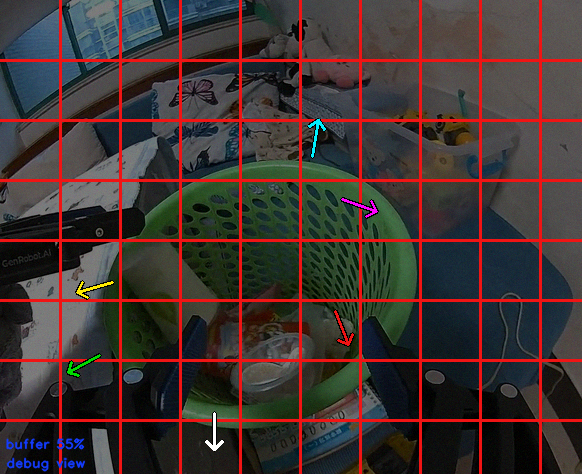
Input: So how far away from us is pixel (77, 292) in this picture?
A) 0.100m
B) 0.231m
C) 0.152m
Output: B
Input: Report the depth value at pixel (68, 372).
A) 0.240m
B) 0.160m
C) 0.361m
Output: B
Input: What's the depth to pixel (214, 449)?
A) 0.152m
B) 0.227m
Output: B
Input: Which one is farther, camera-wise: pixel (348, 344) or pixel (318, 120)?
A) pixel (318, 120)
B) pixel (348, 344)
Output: A
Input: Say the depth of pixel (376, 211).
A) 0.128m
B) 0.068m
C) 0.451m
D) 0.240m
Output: D
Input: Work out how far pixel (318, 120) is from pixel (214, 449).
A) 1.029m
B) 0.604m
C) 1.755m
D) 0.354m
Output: A
